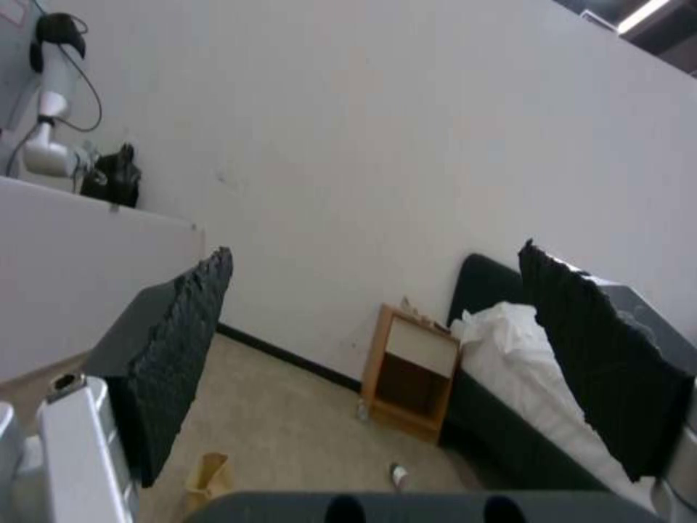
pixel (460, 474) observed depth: 161 cm
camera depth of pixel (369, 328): 209 cm
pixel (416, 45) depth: 206 cm
